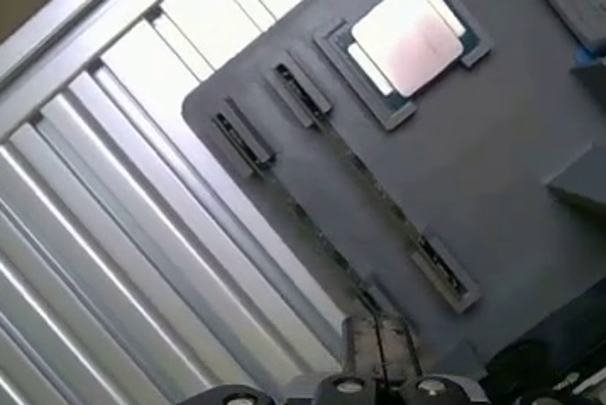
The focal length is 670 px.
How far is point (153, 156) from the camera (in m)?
0.34
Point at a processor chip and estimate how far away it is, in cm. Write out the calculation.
Location: (407, 38)
Edges: (367, 74), (446, 7)
Size in pixels = √((446 - 367)² + (74 - 7)²) = 104 px
Actual size ≈ 4.8 cm
Depth = focal length · actual size / size in pixels = 670 · 4.8 / 104 = 30.9 cm
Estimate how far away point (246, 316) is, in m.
0.34
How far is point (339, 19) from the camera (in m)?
0.31
